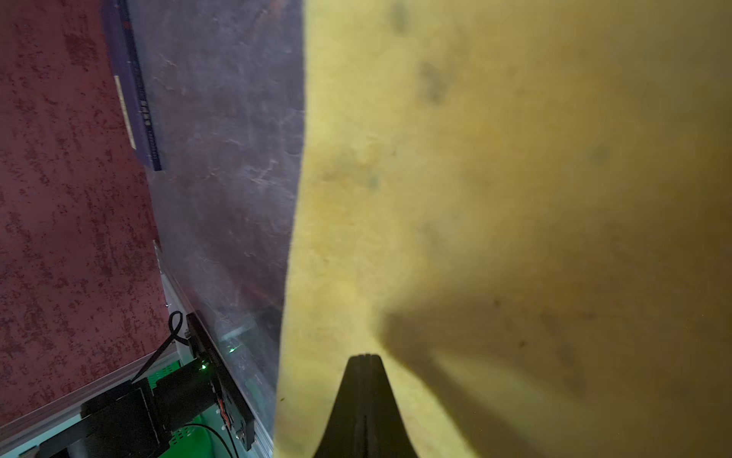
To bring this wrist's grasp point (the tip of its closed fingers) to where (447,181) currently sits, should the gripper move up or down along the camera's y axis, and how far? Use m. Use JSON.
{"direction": "up", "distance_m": 0.063}

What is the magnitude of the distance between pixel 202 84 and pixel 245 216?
0.326 ft

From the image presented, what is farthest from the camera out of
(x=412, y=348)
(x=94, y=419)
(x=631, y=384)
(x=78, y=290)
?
(x=78, y=290)

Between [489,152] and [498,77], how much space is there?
0.056ft

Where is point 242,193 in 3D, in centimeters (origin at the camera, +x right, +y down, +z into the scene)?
(-8.9, -2.3, 19.1)

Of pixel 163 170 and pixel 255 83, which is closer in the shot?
pixel 255 83

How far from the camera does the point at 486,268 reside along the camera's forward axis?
0.250 feet

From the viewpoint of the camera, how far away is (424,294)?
0.090 meters

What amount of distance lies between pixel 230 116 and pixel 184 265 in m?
0.304

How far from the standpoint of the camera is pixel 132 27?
29.2cm

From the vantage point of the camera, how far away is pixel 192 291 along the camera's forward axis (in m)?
0.394

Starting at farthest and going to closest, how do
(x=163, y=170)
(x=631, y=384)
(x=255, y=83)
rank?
(x=163, y=170) → (x=255, y=83) → (x=631, y=384)

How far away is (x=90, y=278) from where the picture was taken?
1.627 feet

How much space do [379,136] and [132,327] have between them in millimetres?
777

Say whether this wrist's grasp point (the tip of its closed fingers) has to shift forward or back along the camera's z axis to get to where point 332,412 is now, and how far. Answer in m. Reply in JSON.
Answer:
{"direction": "back", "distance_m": 0.026}

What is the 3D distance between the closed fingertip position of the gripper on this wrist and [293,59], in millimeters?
129

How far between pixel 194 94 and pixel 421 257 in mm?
231

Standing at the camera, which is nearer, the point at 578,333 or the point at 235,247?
the point at 578,333

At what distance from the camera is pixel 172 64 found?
0.758 feet

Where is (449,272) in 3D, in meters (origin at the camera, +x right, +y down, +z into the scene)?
(0.028, 0.014, 0.082)

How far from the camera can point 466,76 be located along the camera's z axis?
0.224ft

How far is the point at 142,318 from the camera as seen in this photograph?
1.964ft

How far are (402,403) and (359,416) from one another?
0.172 feet

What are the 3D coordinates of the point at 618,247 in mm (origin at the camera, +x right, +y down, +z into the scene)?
(59, 4, 59)

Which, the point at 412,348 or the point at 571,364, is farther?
the point at 412,348

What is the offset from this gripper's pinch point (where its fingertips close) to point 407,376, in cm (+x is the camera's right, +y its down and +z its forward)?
(1.8, 0.7, 1.0)

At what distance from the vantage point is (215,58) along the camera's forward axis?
0.174 metres
